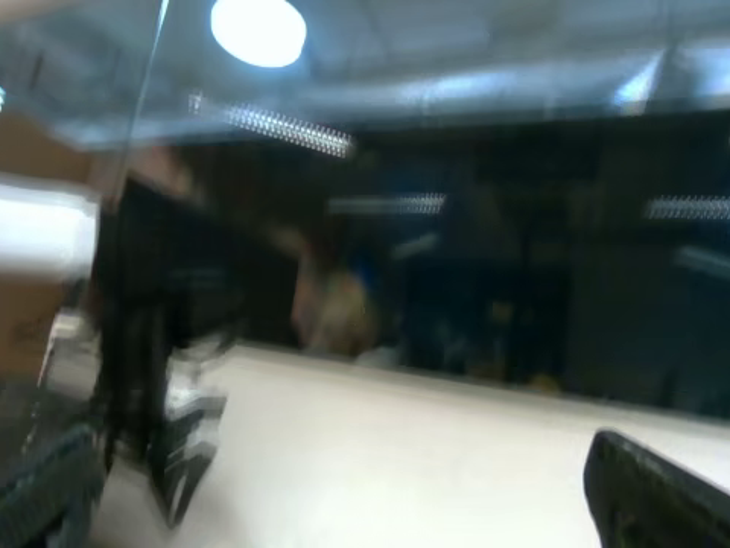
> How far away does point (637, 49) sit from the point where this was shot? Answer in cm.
Roughly 133.9 cm.
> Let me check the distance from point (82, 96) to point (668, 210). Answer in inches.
It comes to 90.0 in.
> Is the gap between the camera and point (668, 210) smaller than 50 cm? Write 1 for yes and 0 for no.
0
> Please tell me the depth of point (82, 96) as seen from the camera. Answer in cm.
I'd estimate 213.4 cm.
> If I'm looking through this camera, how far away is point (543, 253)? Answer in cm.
The camera is 130.7 cm from point (543, 253).
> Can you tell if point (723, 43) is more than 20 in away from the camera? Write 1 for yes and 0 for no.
1
